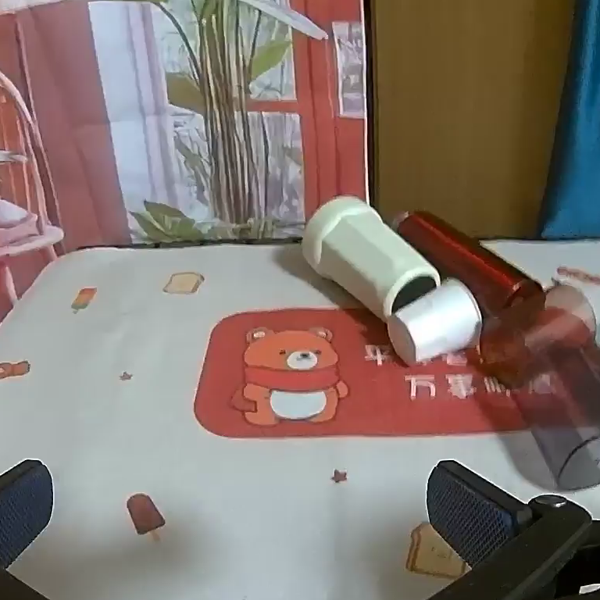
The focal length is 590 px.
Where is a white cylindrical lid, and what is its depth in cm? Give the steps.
Location: (444, 322)
Edges: (419, 299), (451, 352)
Apparent span = √((451 - 419)² + (352 - 299)²) = 62 px
Physical span ≈ 5.4 cm
Distance = focal length · physical span / apparent span = 590 · 5.4 / 62 = 51.4 cm
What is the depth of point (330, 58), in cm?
77.7
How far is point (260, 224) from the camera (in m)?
0.92
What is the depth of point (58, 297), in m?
0.66
